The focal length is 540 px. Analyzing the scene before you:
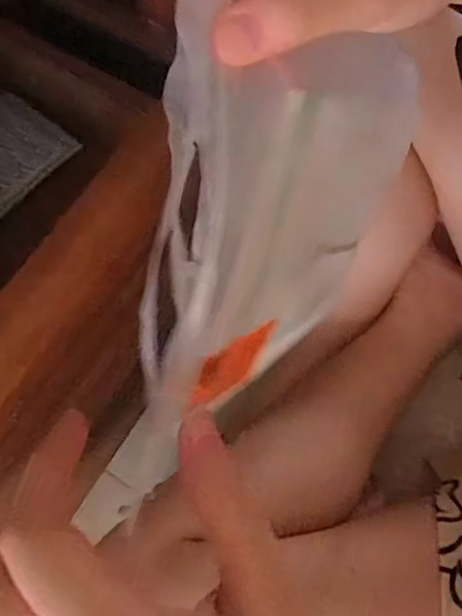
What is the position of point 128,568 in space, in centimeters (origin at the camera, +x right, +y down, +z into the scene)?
(-2.6, 7.2, 16.9)

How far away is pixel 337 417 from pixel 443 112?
279 millimetres

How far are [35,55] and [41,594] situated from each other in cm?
49.9

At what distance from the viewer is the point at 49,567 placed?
16.4 cm

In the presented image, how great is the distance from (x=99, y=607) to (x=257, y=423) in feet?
0.97

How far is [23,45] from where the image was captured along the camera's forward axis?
1.722ft

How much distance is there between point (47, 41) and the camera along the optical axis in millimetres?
517

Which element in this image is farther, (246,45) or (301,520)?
(301,520)

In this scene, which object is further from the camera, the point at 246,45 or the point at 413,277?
the point at 413,277

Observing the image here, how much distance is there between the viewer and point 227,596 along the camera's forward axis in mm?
170

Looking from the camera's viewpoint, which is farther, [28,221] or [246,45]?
[28,221]

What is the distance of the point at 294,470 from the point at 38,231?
34.2cm

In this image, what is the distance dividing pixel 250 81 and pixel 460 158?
332mm

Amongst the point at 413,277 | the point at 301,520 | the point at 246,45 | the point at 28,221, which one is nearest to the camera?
the point at 246,45

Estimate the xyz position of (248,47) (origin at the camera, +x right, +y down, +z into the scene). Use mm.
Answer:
(7, -79, 159)

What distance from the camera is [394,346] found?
1.636 feet

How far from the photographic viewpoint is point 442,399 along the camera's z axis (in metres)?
0.55

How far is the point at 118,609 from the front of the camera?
0.530 ft

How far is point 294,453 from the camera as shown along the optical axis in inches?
17.63

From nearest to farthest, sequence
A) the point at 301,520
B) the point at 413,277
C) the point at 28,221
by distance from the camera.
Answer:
the point at 301,520
the point at 413,277
the point at 28,221

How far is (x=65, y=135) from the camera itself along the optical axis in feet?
1.90

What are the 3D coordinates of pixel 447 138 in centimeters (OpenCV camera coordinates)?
(18.9, -14.6, 43.2)

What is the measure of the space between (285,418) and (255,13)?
35.6 cm
